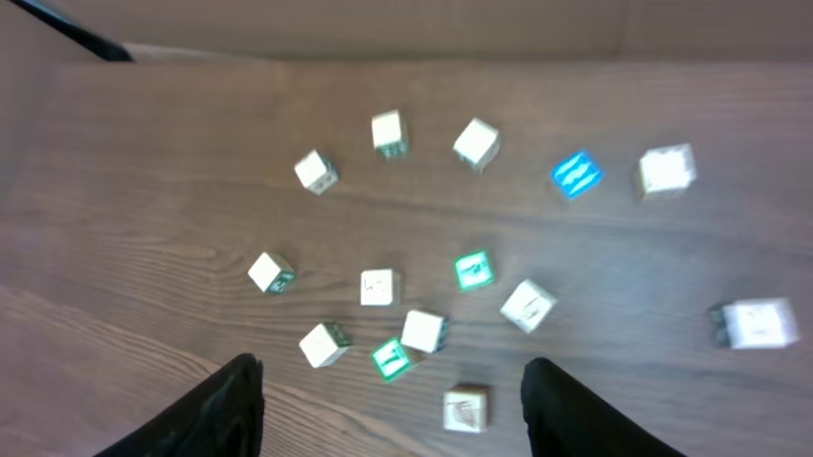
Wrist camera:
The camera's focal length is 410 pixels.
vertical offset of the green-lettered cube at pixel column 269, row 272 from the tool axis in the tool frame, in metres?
0.147 metres down.
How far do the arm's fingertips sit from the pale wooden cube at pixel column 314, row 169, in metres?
0.360 metres.
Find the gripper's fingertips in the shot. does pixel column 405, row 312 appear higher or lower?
Higher.
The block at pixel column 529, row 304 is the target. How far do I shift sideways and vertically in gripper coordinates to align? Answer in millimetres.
100 millimetres to the right and 122 millimetres down.
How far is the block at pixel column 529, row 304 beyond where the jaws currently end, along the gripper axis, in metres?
0.203 metres.
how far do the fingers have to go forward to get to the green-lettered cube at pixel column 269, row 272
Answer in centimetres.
29.3 centimetres.
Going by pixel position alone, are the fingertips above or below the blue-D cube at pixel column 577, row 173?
Below.
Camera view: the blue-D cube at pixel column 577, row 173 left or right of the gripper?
Right.
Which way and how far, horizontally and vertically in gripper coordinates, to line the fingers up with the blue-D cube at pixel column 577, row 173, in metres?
0.141 metres to the right and 0.029 metres down.
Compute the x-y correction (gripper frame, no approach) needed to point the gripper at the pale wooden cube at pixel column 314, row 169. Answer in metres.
0.095 metres to the left and 0.053 metres down.
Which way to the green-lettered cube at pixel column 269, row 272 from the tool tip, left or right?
Left.
